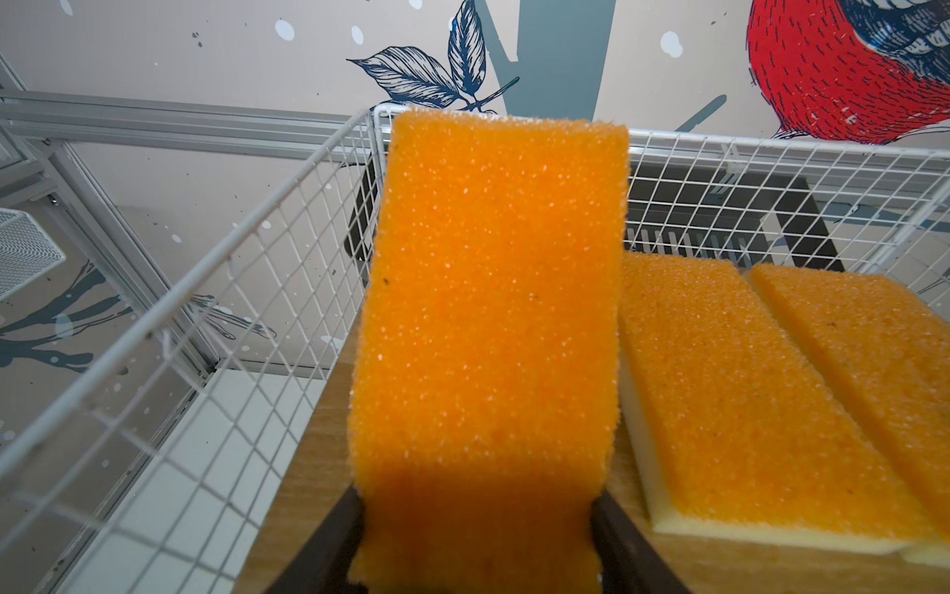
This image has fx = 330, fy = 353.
Question: So in this frame, is the gripper off to the right or the left of the bottom board at [717, 566]?
A) right
B) left
Answer: B

Question: Choose right or left: which side of the gripper is the orange rectangular sponge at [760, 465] on in the image?
A) left
B) right
Answer: B

Question: With respect to the bottom board at [717, 566], does the orange rectangular sponge appear down or up in the frame?
A) up
B) down
Answer: A

